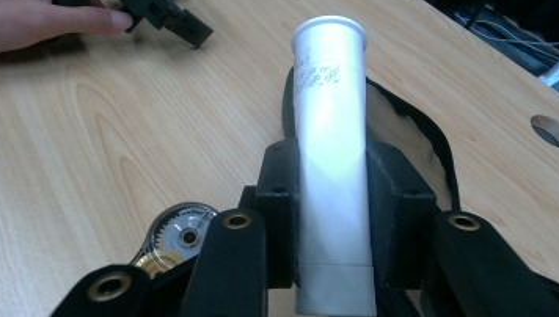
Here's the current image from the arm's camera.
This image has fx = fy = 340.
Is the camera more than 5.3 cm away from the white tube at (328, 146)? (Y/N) Y
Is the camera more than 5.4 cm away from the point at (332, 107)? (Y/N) Y
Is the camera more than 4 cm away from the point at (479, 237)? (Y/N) Y
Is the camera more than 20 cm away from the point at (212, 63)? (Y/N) Y
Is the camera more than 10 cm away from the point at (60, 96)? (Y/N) Y
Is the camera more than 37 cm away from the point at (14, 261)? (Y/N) N
